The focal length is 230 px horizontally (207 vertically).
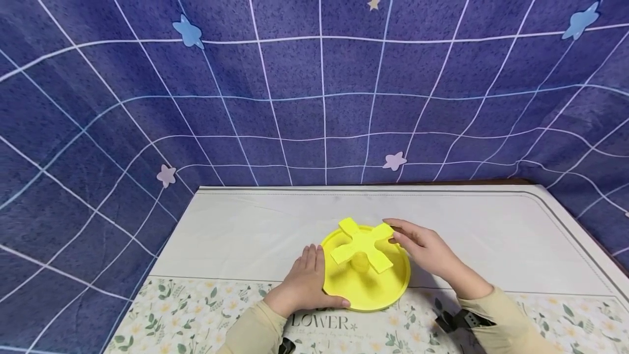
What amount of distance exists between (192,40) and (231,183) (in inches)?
16.73

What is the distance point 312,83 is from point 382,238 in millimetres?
349

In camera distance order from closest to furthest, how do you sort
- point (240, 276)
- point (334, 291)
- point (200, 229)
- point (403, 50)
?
1. point (403, 50)
2. point (334, 291)
3. point (240, 276)
4. point (200, 229)

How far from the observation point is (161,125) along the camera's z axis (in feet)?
1.76

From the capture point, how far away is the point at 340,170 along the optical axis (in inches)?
25.33

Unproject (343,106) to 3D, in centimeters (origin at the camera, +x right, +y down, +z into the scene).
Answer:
(4.7, -16.2, 49.0)

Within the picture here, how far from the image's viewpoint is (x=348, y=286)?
1.545 ft

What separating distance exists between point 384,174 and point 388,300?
13.55 inches

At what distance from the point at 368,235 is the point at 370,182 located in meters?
0.28

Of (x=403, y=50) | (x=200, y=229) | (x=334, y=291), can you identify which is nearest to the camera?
(x=403, y=50)

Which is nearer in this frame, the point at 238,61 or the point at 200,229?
the point at 238,61

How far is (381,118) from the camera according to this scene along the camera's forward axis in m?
0.52

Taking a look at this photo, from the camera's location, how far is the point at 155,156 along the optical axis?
1.865 feet

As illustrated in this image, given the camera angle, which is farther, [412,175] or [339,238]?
[412,175]

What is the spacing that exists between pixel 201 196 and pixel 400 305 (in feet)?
1.99

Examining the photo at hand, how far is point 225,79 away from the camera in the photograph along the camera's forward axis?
1.425 ft

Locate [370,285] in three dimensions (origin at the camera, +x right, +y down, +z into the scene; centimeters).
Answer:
(10.0, 24.1, 46.8)

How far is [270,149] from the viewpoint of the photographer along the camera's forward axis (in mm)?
583

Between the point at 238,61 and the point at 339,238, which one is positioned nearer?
the point at 238,61

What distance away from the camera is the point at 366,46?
1.290ft

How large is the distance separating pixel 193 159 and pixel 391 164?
531 millimetres

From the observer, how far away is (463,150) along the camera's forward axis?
58.0 centimetres

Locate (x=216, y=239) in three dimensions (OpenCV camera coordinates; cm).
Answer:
(-26.0, 17.4, 58.7)
